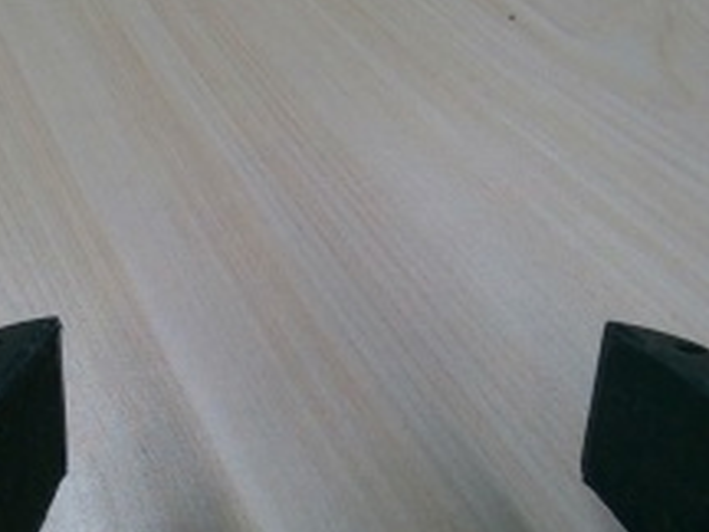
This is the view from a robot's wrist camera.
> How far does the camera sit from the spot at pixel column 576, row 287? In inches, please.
Approximately 5.6 in
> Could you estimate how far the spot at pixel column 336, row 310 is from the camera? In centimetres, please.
Approximately 14.0 cm
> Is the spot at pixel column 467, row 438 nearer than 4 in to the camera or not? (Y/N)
N
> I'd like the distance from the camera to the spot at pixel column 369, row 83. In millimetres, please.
Approximately 179 mm
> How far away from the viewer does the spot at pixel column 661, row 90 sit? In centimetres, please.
Approximately 17.4 cm
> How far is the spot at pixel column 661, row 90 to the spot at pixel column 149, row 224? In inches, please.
Approximately 4.7 in
